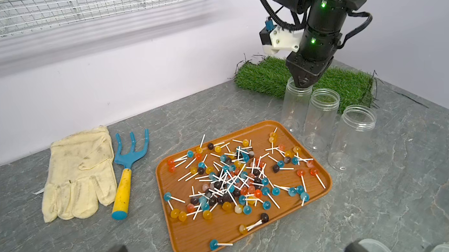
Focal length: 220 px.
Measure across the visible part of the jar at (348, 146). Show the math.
True size ≈ 13.0 cm
Endpoints: (340, 170), (363, 106)
Size in the image = √((363 - 340)² + (170 - 106)²) = 68 px
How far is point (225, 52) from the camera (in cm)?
69.5
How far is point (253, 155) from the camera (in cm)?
46.8
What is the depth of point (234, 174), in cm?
43.5
